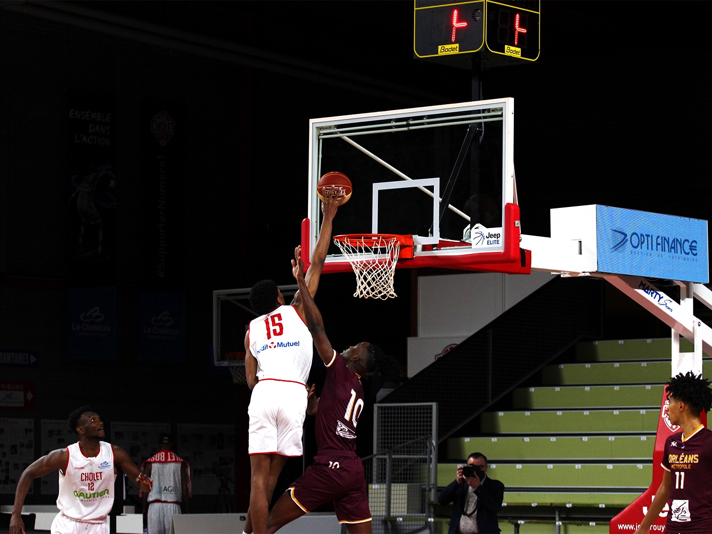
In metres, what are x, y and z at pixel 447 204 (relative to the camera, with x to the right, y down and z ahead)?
(0.72, -0.49, 17.70)

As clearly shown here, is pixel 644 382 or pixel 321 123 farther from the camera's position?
pixel 644 382

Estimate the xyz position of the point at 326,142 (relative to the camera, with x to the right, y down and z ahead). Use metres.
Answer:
(-0.24, -1.02, 18.62)

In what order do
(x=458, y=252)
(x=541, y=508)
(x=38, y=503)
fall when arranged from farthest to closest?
(x=38, y=503) > (x=541, y=508) > (x=458, y=252)

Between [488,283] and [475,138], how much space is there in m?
18.1

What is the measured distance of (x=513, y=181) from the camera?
56.3ft

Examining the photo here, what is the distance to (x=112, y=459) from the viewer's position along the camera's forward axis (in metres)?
17.7

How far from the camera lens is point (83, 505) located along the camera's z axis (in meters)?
17.3

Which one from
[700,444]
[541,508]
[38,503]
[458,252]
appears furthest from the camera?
[38,503]

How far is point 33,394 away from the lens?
4172 cm

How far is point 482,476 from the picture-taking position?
23969 mm

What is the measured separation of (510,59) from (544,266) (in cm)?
168

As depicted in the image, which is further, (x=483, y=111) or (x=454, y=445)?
(x=454, y=445)

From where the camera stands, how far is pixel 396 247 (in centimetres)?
1745

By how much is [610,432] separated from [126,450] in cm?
1586

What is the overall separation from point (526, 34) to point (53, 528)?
5346mm

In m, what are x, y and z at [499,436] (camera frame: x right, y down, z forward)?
(1.99, 2.35, 31.50)

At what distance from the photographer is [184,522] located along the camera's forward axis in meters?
26.0

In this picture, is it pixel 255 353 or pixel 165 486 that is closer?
pixel 255 353

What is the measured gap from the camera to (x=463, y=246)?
1733 centimetres

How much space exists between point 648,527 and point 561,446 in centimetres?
1508

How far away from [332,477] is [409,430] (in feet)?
51.4

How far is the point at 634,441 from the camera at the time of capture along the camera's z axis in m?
29.0
